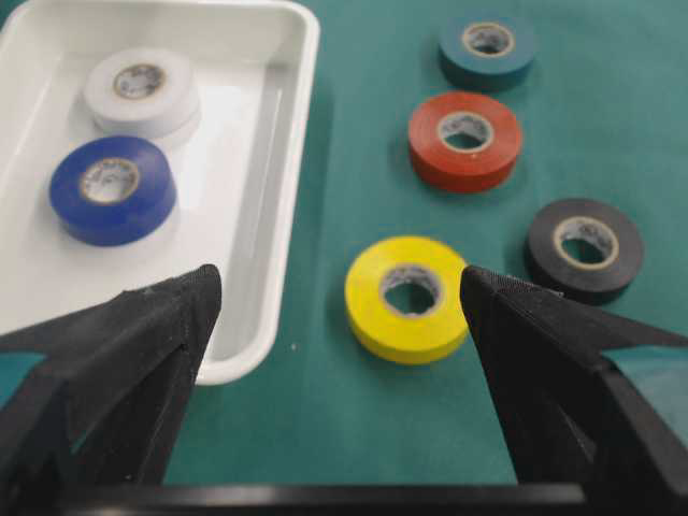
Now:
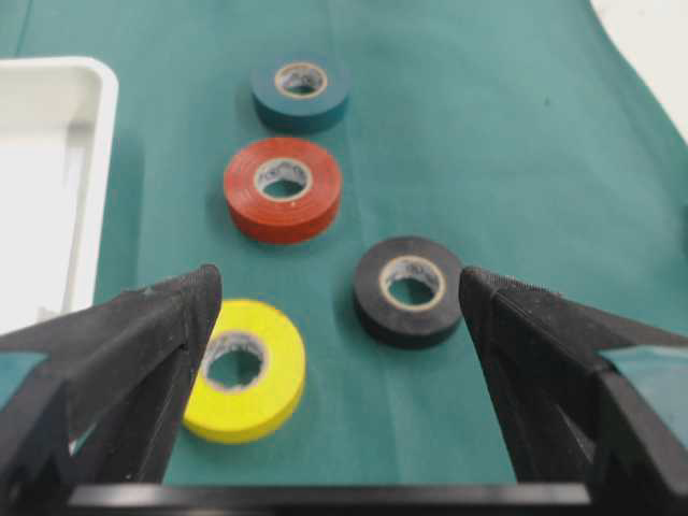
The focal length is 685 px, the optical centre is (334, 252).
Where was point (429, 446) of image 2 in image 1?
hidden
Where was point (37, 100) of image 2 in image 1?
[244, 39]
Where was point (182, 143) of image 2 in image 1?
[369, 90]
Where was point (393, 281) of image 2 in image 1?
[565, 239]
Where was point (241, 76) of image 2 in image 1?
[428, 32]
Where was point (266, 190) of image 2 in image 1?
[447, 141]
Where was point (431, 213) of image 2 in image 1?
[608, 180]
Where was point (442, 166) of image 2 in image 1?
[622, 135]
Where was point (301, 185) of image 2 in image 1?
[482, 139]
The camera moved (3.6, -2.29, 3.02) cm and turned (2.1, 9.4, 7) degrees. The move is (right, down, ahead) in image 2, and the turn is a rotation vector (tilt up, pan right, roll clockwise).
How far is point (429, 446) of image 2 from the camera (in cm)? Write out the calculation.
Match in image 1: hidden, so can't triangulate
Depth: about 36.0 cm
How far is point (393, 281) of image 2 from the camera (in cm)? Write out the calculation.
Match in image 1: (565, 239)
Lens distortion: small
Corrected for the turn = (565, 239) rotated by (-2.1, -9.4, -7) degrees = (444, 244)
Shift in x = 444 - 393 = 51 px
Pixels from centre = 444 - 334 = 110 px
Depth = (focal length * move right - pixels from centre * move ahead) / shift = (685 * 3.6 - 110 * 3.02) / 51 = (2466 - 332.2) / 51 = 2133.8 / 51 = 41.8 cm
